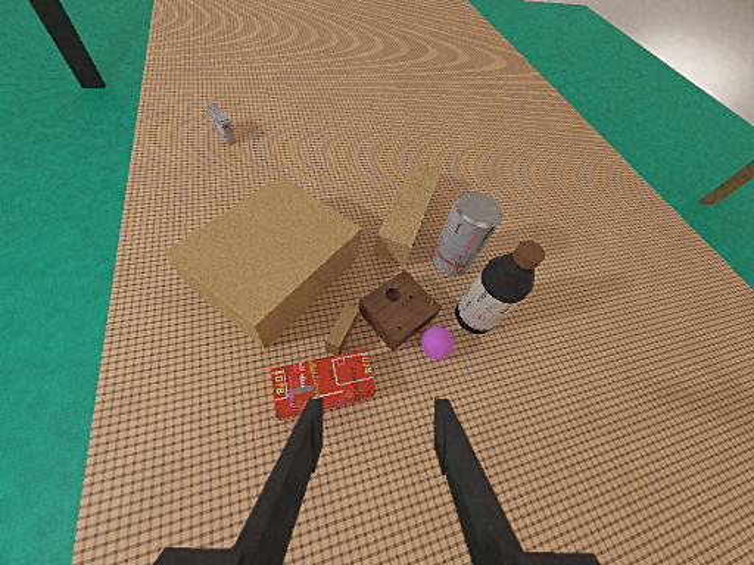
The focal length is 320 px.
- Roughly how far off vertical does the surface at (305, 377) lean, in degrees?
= 90
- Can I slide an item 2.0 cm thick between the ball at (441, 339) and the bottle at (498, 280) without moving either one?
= yes
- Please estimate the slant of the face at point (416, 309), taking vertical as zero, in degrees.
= 90
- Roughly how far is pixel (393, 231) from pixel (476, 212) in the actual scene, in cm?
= 12.1
